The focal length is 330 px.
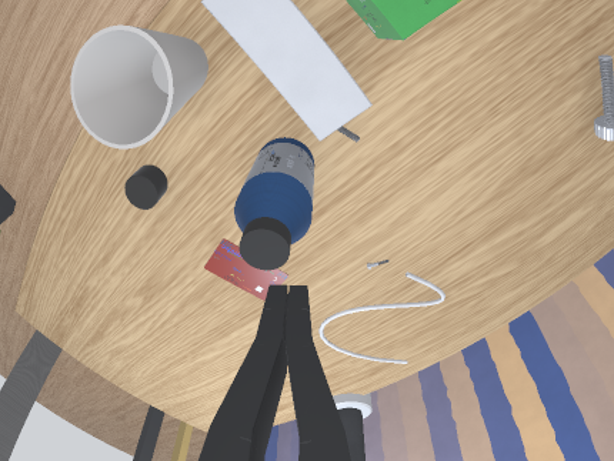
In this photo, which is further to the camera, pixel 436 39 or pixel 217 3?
pixel 436 39

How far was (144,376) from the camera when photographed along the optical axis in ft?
1.763

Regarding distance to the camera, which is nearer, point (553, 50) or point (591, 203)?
point (553, 50)

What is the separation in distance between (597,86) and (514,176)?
14.5 cm

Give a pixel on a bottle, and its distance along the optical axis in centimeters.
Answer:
(276,203), 20.0 centimeters

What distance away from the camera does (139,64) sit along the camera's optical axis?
0.731 ft

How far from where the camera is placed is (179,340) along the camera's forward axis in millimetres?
457

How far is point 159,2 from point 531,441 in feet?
4.165

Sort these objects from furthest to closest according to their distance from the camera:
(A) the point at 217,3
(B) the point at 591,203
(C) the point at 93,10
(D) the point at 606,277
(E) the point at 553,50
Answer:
(C) the point at 93,10 > (D) the point at 606,277 > (B) the point at 591,203 > (E) the point at 553,50 > (A) the point at 217,3

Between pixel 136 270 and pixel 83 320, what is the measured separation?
0.207 metres

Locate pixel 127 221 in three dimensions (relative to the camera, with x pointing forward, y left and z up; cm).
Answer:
(34.0, 20.6, 0.9)

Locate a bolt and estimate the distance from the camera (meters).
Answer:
[349, 133], 0.271 meters

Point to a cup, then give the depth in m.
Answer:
(133, 83), 0.223 m

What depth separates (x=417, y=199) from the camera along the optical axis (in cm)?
31.1

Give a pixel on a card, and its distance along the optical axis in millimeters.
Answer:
(242, 273), 371 millimeters

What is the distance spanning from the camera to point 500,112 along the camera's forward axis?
0.835 ft

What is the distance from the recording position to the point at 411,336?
42.9cm

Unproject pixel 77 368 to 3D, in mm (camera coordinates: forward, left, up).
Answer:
(1832, 1665, -1006)

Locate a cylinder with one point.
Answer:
[146,187]

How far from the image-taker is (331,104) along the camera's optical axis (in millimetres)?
203

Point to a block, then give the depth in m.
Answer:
[286, 49], 0.183 m

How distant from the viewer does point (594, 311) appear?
402 mm

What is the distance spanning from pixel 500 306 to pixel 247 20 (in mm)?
448
